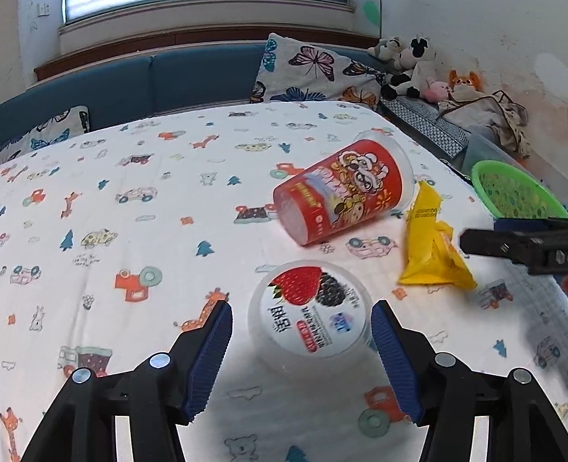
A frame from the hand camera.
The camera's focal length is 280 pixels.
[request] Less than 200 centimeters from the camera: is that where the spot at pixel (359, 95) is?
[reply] yes
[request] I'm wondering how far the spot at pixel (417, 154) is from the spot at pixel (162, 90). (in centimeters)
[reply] 108.1 centimeters
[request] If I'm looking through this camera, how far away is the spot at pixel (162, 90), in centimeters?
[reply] 104.1 centimeters
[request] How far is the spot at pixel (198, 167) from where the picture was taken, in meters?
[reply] 0.349 meters
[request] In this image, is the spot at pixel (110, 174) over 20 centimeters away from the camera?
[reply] yes
